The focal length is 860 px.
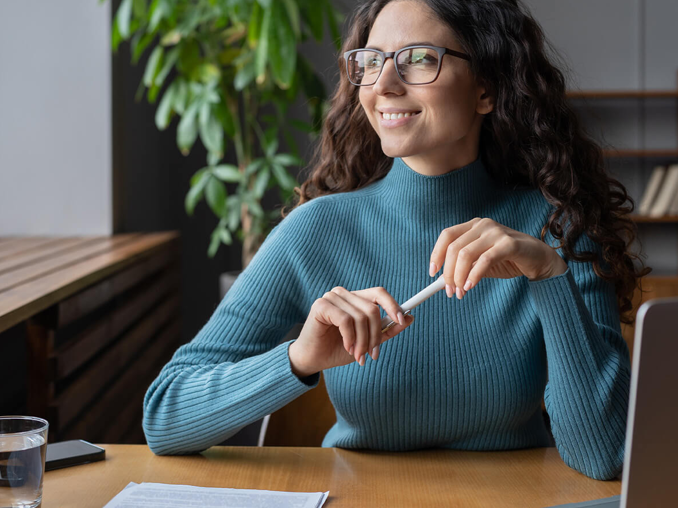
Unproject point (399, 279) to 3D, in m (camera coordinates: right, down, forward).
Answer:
(0.09, 0.04, 1.34)

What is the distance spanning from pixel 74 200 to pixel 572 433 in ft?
7.69

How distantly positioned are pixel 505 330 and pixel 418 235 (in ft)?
0.69

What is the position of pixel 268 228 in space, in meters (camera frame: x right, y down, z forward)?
(-0.28, -0.10, 3.38)

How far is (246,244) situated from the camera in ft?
10.7

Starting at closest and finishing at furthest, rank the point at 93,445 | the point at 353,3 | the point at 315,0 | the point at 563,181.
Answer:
the point at 93,445 → the point at 563,181 → the point at 315,0 → the point at 353,3

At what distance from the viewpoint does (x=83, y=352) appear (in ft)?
6.95

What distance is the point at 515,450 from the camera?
1209 mm

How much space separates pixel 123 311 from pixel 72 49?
41.1 inches

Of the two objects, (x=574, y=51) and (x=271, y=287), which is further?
(x=574, y=51)

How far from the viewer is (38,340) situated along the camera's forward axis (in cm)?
187

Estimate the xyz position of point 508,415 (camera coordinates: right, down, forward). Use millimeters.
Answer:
(243, 231, 1238)

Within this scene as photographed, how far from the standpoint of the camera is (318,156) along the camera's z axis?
1.64 metres

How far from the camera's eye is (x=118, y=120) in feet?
10.4

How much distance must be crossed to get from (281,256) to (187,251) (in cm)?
316

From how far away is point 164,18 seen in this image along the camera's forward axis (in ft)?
9.50

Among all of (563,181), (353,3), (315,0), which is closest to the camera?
(563,181)

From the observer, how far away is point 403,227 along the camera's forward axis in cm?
138

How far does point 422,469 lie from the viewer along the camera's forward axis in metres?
1.08

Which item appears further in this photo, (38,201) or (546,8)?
(546,8)

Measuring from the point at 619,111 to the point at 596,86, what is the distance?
0.61ft

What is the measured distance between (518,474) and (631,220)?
504mm

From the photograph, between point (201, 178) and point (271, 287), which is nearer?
point (271, 287)
